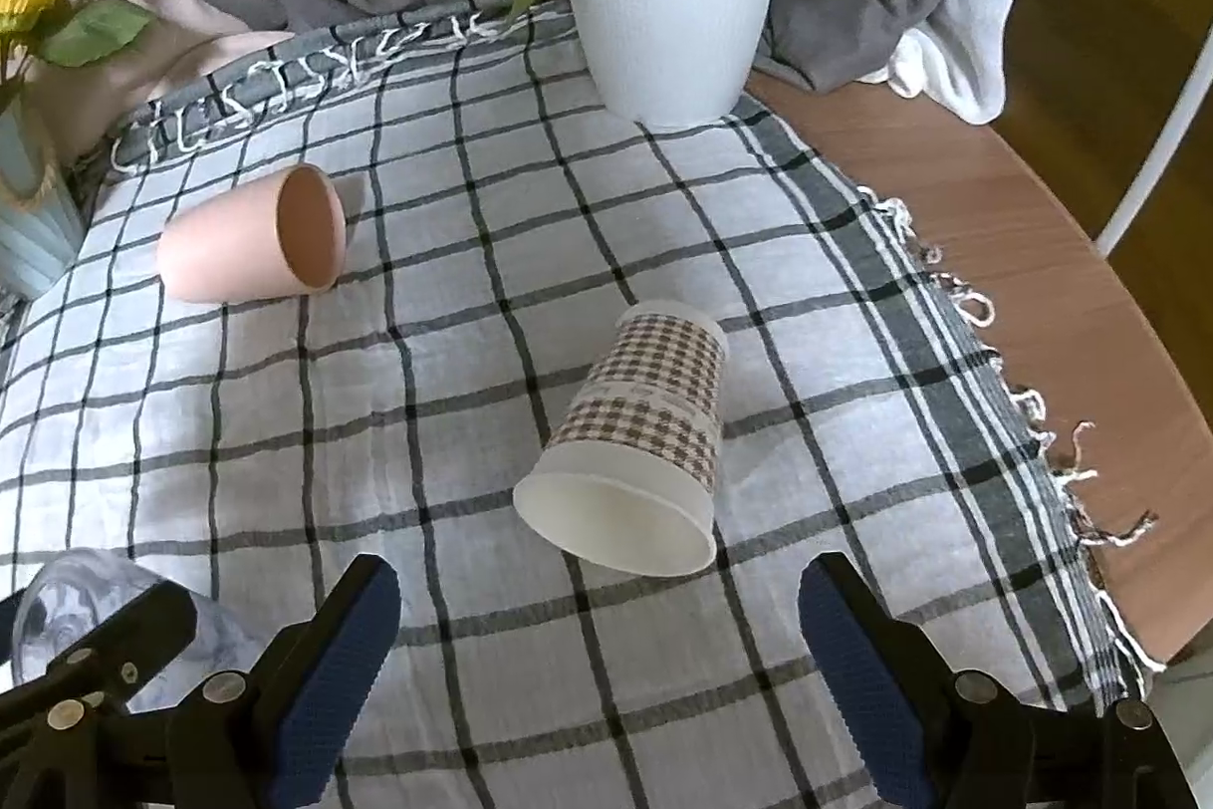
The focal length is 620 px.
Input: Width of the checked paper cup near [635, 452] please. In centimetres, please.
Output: 5.9cm.
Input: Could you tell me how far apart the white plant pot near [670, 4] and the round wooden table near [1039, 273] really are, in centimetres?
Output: 28.5cm.
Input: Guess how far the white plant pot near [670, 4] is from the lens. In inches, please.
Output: 11.7in.
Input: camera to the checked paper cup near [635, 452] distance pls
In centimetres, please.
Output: 19.6cm.
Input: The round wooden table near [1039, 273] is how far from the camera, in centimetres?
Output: 31.8cm.
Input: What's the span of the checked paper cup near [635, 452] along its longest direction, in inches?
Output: 4.1in.
